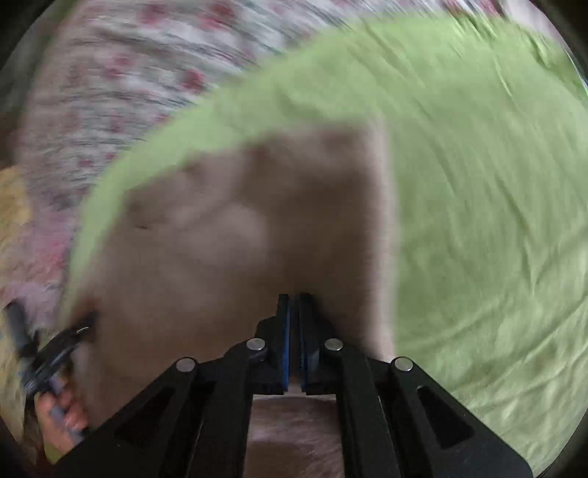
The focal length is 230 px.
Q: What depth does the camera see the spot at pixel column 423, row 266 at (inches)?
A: around 4.0 in
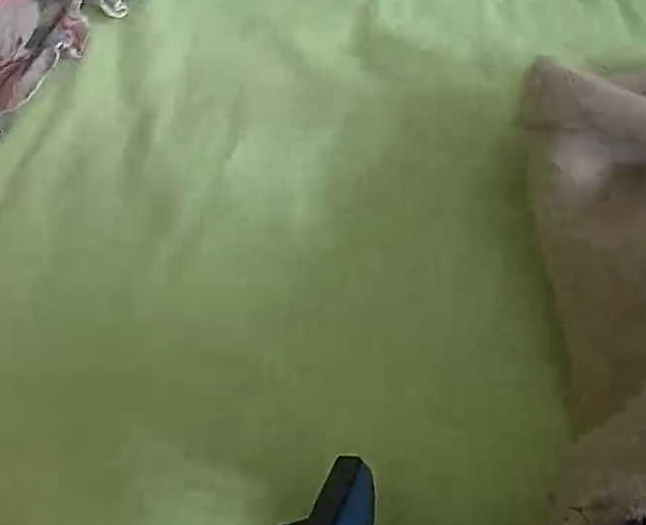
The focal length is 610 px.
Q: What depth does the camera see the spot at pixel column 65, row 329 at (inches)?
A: around 6.7 in
